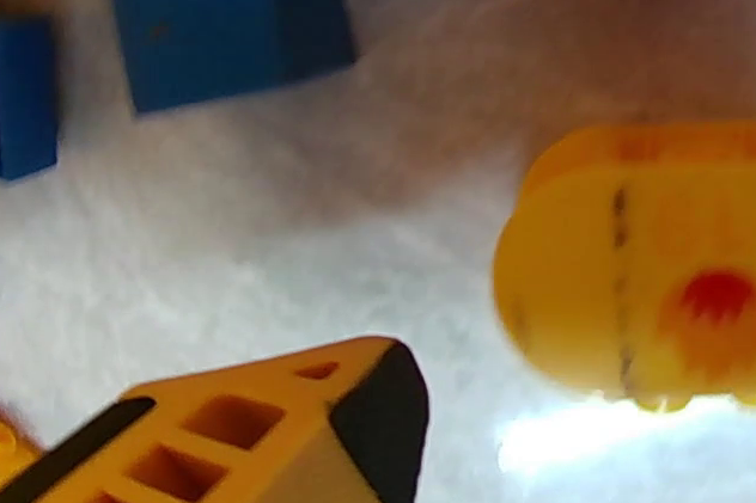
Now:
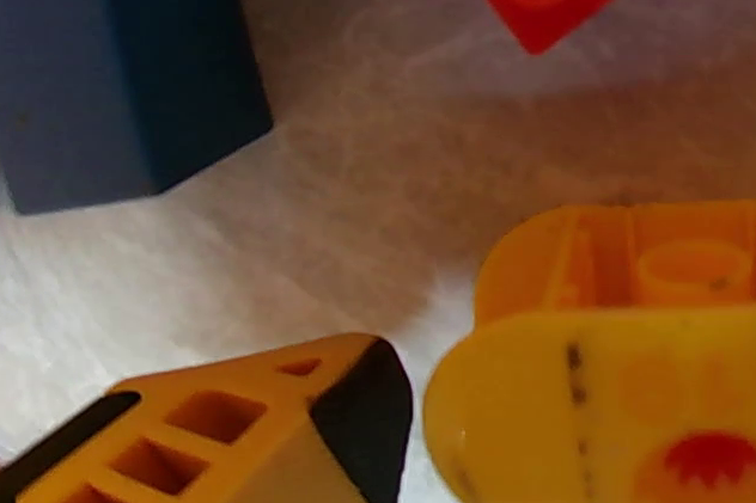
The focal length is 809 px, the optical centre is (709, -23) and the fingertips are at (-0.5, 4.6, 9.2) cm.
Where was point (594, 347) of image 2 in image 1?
[635, 193]
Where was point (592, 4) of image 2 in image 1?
out of view
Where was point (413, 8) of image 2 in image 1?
out of view
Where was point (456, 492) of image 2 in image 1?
[511, 335]
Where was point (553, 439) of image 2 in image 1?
[597, 277]
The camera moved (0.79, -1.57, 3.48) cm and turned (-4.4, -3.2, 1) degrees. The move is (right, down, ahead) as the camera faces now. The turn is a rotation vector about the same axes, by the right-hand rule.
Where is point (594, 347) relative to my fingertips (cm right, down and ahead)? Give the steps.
Match in image 1: (635, 193)
Lens distortion: too large to triangulate
Depth ≈ 7.4 cm
Right of the camera ≈ -1.1 cm
Down from the camera ≈ 3.7 cm
Offset = (right, down, depth) - fingertips = (-1.1, 3.7, 7.4) - (-0.5, 4.6, 9.2) = (-0.6, -0.9, -1.8) cm
If I closed now, would that point be between the fingertips? maybe
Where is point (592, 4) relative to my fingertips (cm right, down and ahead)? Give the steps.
Match in image 1: out of view, so can't triangulate
Depth ≈ 8.3 cm
Right of the camera = (x - centre x) * depth / focal length = (592 - 709) * 8.3 / 809 = -1.2 cm
Down from the camera = (y - centre y) * depth / focal length = (4 - (-23)) * 8.3 / 809 = 0.3 cm
Offset = (right, down, depth) - fingertips = (-1.2, 0.3, 8.3) - (-0.5, 4.6, 9.2) = (-0.7, -4.3, -0.9) cm
If I closed now, would that point be between the fingertips? no
